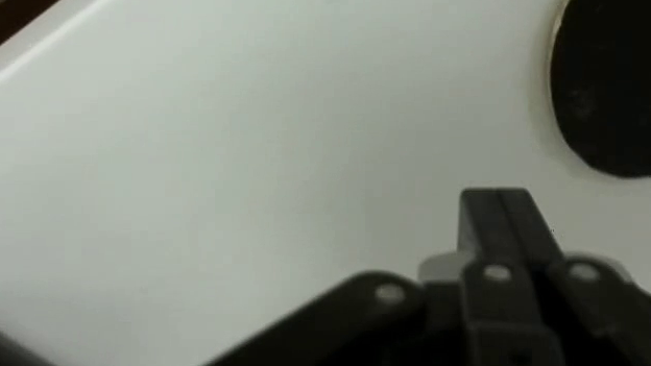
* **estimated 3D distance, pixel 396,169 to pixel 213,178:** 0.097 m
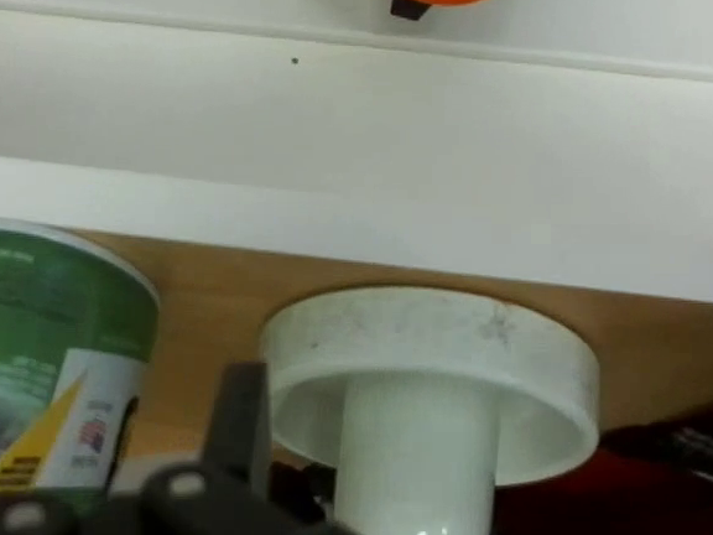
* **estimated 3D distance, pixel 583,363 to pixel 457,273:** 0.047 m
